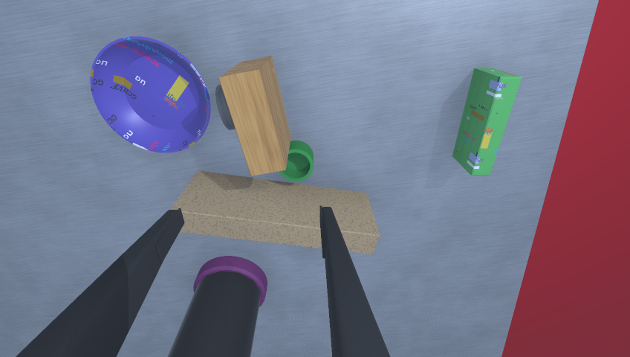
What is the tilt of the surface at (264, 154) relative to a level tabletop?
0 deg
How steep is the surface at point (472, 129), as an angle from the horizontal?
90 deg
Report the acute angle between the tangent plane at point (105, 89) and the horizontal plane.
54 deg
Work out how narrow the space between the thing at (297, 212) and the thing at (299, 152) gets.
1.4 cm
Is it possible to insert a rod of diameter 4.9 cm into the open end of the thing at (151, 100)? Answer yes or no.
yes
